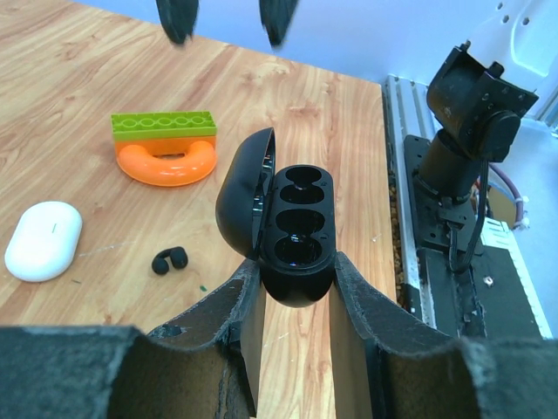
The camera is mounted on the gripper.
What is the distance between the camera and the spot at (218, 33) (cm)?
64.8 centimeters

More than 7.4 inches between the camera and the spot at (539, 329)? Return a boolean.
True

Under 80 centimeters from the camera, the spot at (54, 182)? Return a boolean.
True

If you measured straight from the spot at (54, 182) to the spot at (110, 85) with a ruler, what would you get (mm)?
179 millimeters

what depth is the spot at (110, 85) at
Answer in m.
0.466 meters

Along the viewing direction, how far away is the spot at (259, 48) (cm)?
65.6 centimeters

